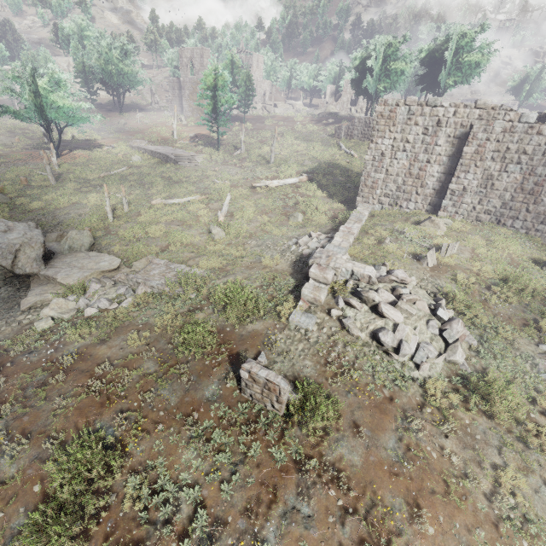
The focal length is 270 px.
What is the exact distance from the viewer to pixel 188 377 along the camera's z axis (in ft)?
26.1

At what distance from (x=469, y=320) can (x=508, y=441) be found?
4338 millimetres

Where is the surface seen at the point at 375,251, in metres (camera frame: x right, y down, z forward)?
(4.91, -1.04, 13.04)

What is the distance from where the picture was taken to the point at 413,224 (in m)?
16.1

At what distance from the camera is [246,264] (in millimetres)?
13156

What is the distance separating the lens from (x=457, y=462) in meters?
6.80

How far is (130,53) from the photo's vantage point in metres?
53.8

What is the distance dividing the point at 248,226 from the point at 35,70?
111ft

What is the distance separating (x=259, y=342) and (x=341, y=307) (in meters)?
3.22

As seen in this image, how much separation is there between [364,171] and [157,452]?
1785 cm

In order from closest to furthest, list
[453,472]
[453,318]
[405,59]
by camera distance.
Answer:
[453,472]
[453,318]
[405,59]

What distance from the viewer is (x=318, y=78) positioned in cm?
7381

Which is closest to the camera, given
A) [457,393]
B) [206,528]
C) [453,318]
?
[206,528]

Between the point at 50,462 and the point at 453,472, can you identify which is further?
the point at 453,472

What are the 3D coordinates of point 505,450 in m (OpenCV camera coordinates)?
(6.01, 4.58, 7.06)

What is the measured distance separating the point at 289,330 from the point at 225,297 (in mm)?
3030

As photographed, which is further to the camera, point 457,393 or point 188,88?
point 188,88

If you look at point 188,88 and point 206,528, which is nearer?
point 206,528

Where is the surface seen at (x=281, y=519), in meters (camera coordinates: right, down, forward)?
(0.17, 5.21, 5.77)

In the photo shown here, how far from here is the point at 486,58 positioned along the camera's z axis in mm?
34344

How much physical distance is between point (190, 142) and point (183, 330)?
39561mm

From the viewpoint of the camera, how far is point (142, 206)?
20500 mm

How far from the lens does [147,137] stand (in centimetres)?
4212
